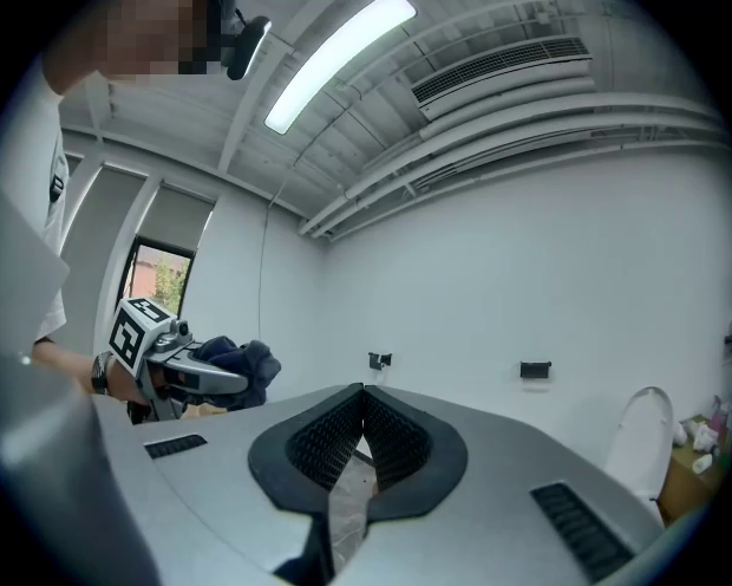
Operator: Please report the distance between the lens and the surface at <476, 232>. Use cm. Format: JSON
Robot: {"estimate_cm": 118.3}
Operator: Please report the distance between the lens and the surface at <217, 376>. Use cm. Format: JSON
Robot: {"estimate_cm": 15.1}
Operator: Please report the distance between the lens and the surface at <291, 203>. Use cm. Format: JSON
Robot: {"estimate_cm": 185.9}
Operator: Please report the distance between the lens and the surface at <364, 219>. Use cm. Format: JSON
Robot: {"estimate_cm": 208.6}
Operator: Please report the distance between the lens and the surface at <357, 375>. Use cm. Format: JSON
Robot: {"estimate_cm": 161.3}
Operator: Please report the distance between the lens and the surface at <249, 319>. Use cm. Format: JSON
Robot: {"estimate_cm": 161.8}
